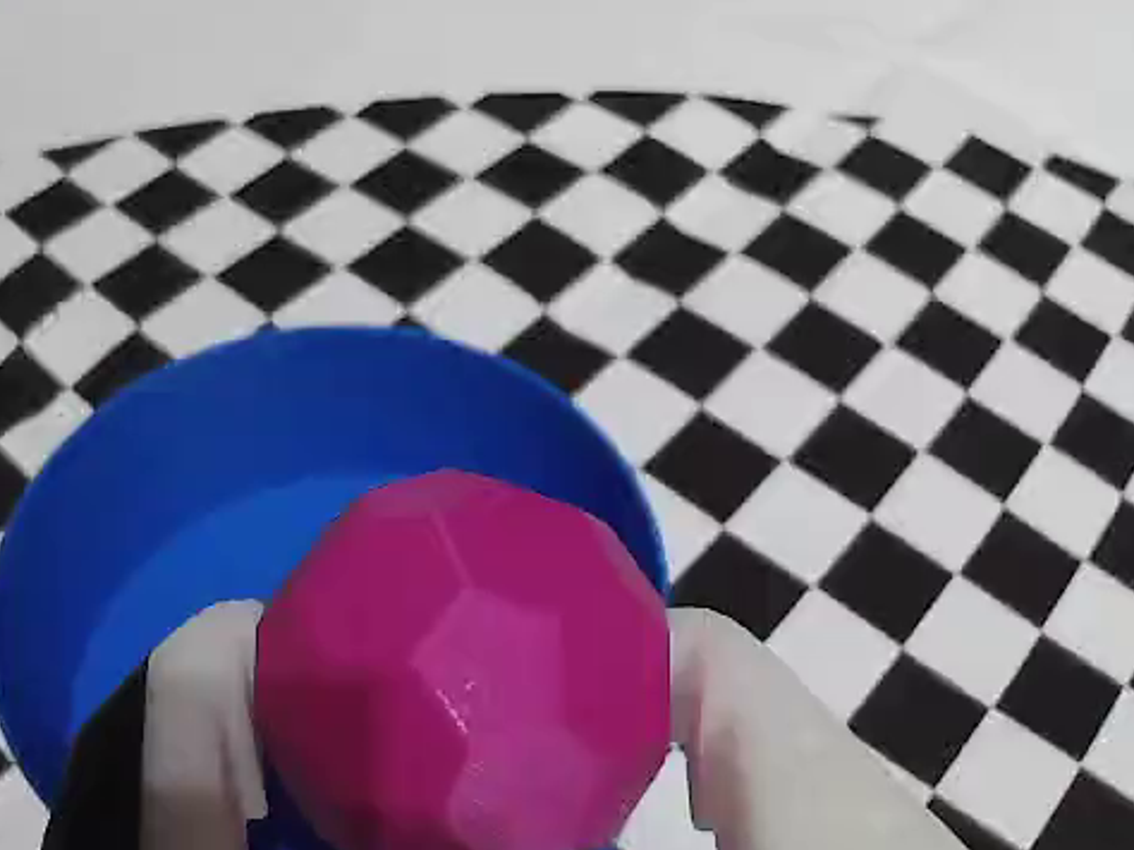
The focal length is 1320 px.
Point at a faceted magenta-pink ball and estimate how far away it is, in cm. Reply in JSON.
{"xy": [462, 669], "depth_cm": 10.4}
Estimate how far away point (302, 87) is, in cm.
32.2
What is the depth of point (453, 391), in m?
0.22
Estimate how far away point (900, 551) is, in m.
0.23
